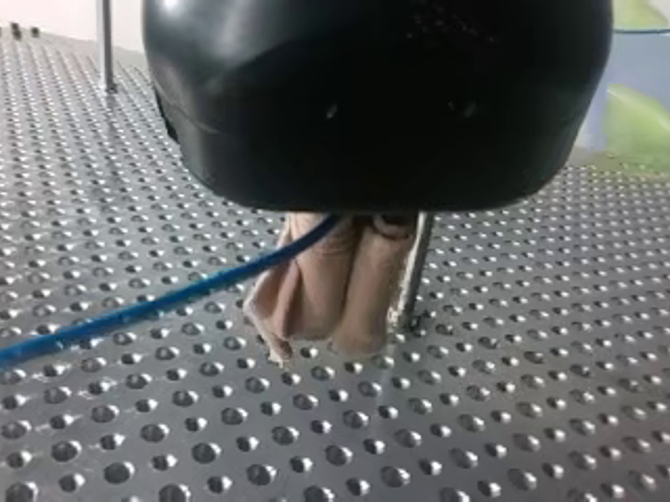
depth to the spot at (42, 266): 29.7 cm.
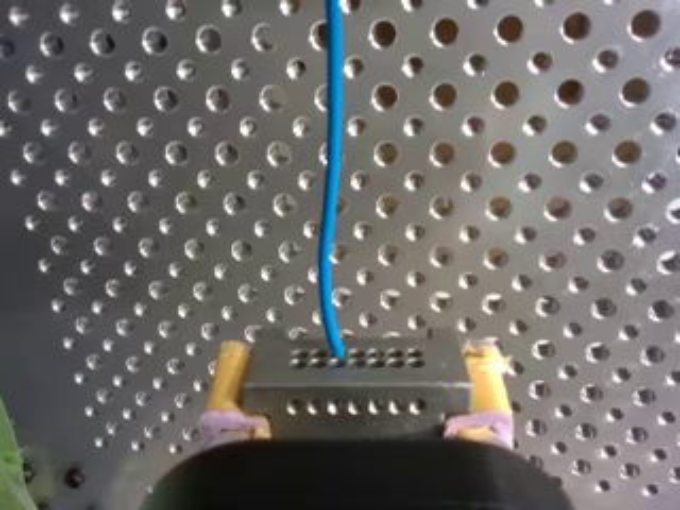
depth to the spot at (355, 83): 22.0 cm.
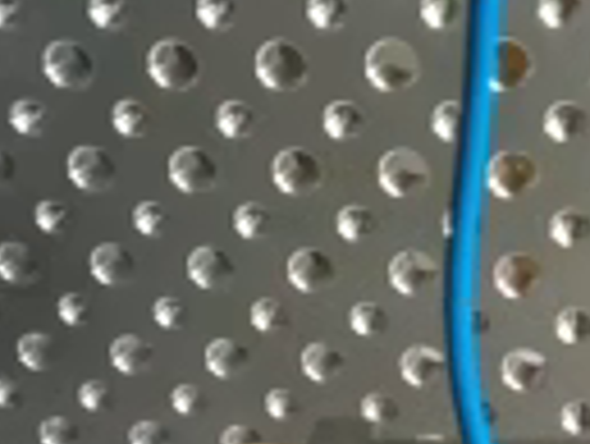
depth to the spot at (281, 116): 25.0 cm.
